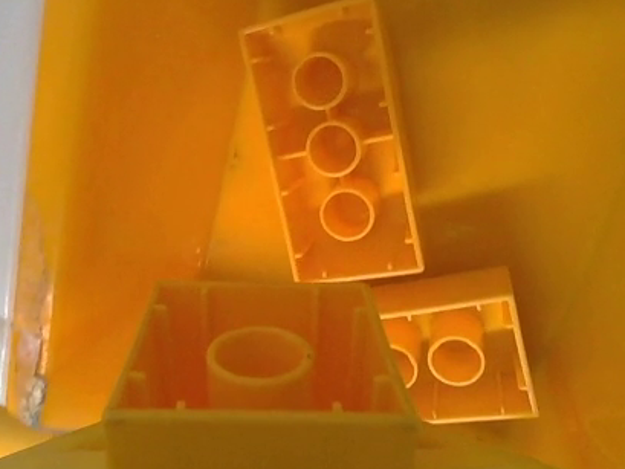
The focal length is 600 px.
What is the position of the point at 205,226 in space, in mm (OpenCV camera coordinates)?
(-31, -2, 173)

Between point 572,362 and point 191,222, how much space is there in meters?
0.10

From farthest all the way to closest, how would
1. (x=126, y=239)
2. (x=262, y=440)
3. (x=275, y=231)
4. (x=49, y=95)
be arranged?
(x=275, y=231) > (x=126, y=239) > (x=49, y=95) > (x=262, y=440)

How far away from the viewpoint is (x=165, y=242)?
148 millimetres

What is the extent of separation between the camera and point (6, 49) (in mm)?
96

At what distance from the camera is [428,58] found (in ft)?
0.50

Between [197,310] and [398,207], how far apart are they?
0.07 m

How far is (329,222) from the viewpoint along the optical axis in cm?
14.2

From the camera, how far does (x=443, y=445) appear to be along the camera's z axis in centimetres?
8.2

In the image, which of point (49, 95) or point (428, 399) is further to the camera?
point (428, 399)

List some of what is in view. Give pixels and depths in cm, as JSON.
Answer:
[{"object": "shorter yellow brick", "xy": [453, 350], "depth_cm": 15.1}, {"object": "square yellow brick", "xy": [262, 371], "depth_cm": 8.1}, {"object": "long yellow brick", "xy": [336, 142], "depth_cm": 13.9}]

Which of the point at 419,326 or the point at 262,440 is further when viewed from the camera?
the point at 419,326

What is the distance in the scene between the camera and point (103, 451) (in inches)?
2.96

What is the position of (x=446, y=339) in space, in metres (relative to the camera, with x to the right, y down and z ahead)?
(0.032, 0.025, 0.148)

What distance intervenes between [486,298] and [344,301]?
0.07m

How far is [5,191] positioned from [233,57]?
0.07 metres

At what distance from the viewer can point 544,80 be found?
0.15 meters

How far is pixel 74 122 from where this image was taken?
0.327 feet
